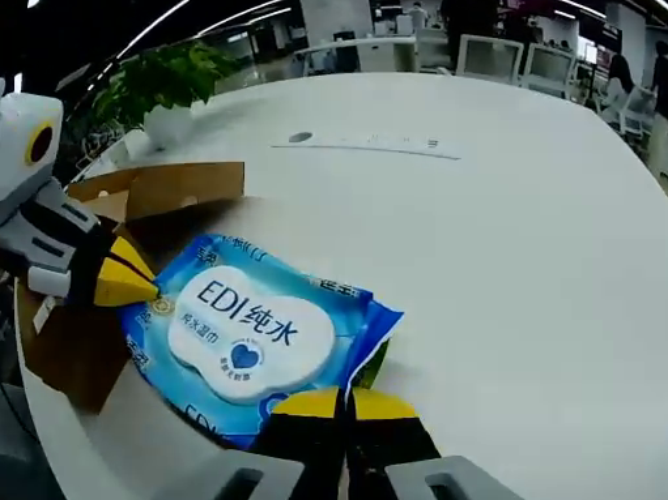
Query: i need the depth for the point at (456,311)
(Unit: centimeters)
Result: 17.5 centimeters
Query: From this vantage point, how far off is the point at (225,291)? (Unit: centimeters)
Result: 16.6 centimeters
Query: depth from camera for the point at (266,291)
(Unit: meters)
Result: 0.164 meters
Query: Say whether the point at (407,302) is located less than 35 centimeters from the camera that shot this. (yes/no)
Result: Yes
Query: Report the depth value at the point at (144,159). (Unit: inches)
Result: 24.2 inches
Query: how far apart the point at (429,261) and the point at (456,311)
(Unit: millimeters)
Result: 49 millimeters
